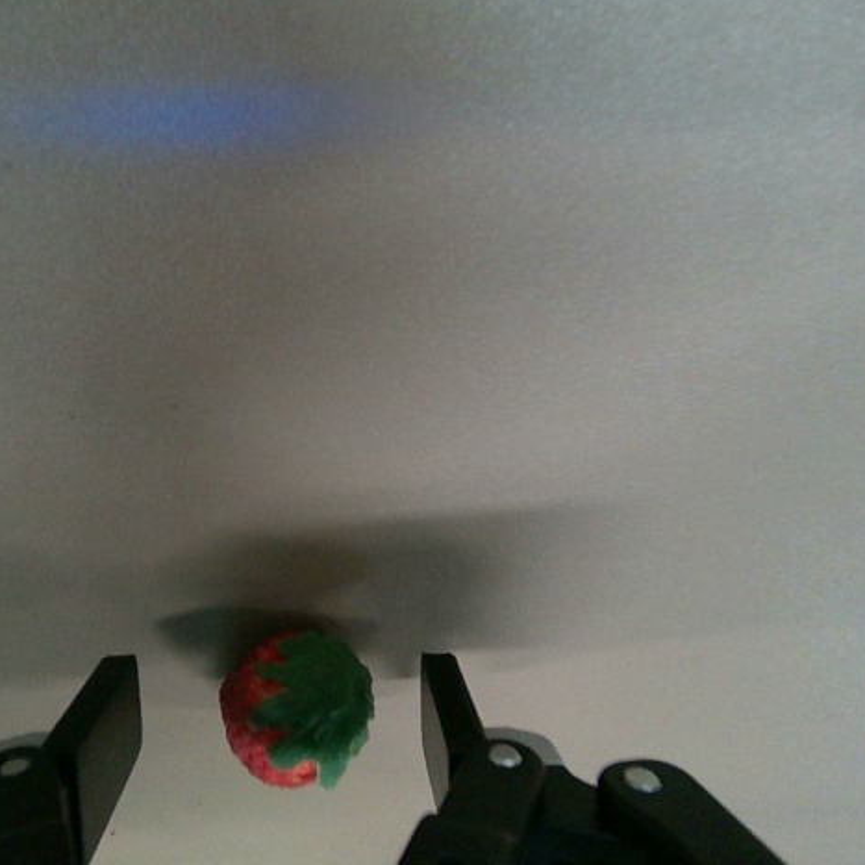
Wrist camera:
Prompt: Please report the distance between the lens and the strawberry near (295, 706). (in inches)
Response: 5.7

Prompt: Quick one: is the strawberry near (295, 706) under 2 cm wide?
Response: No.

